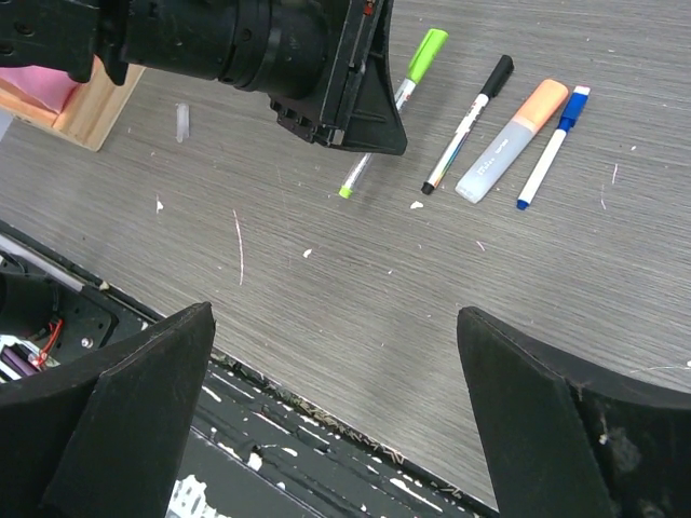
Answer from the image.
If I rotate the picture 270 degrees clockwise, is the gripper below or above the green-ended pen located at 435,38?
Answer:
Below.
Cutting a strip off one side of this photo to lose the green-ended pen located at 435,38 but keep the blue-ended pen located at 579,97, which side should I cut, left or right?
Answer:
Left.
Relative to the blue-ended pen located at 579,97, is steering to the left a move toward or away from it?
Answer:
Away from.
